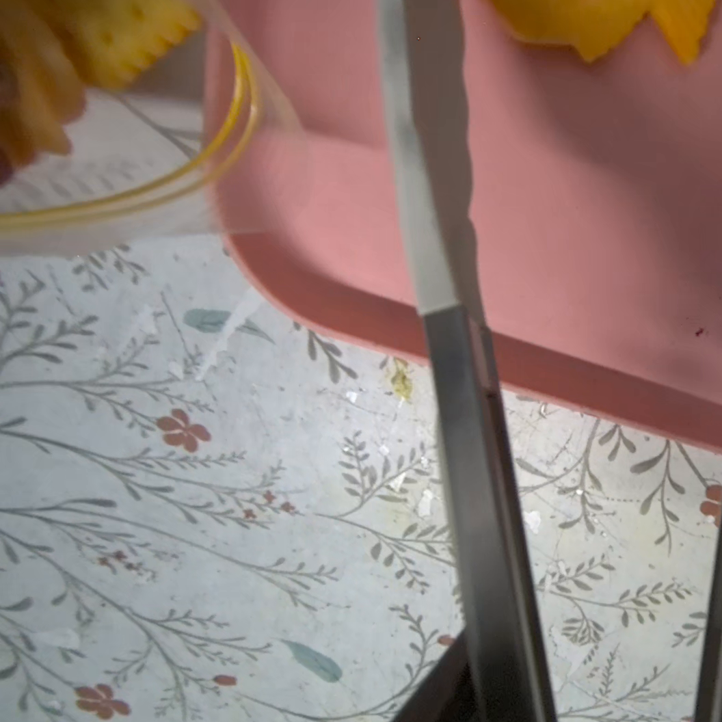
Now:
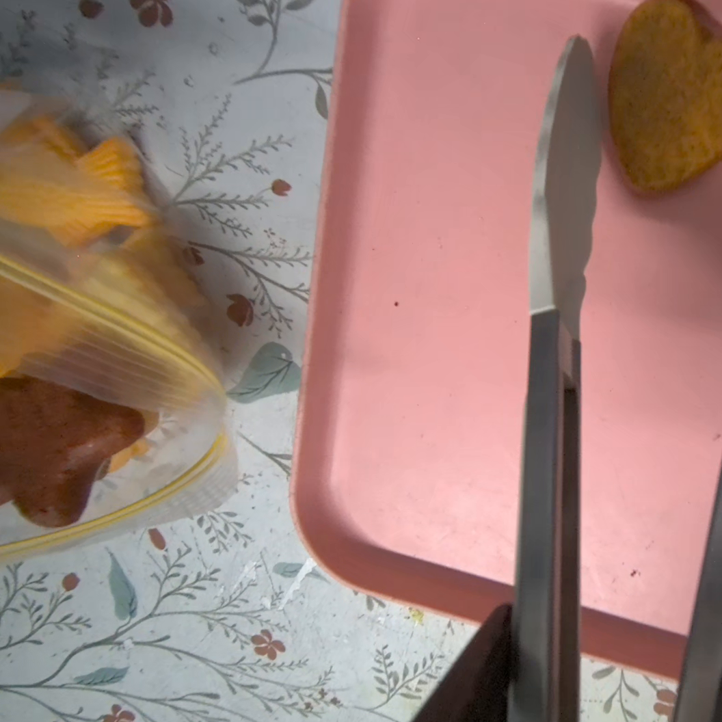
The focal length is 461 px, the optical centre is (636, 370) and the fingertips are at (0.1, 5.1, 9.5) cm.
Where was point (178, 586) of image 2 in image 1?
[29, 342]
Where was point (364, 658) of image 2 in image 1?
[328, 449]
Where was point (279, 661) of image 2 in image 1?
[202, 454]
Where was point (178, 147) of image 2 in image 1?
out of view
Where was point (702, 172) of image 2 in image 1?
out of view
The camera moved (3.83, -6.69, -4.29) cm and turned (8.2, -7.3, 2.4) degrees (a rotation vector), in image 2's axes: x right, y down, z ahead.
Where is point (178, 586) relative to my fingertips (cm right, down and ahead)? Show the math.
In image 1: (29, 342)
Lens distortion: small, but non-square pixels can throw off triangulation
Depth by eye ≈ 19.8 cm
Right of the camera ≈ -19.8 cm
Down from the camera ≈ 8.7 cm
Offset = (right, down, depth) - fingertips = (-19.8, 8.7, 19.8) - (0.1, 5.1, 9.5) = (-19.9, 3.6, 10.3) cm
Would the fingertips close on that exact spot? no
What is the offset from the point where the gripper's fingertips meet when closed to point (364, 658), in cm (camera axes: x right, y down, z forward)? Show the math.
In image 1: (328, 449)
Lens distortion: small, but non-square pixels can throw off triangulation
Depth by eye ≈ 20.0 cm
Right of the camera ≈ -11.8 cm
Down from the camera ≈ 11.7 cm
Offset = (right, down, depth) - fingertips = (-11.8, 11.7, 20.0) - (0.1, 5.1, 9.5) = (-11.9, 6.6, 10.5) cm
Would the fingertips close on that exact spot? no
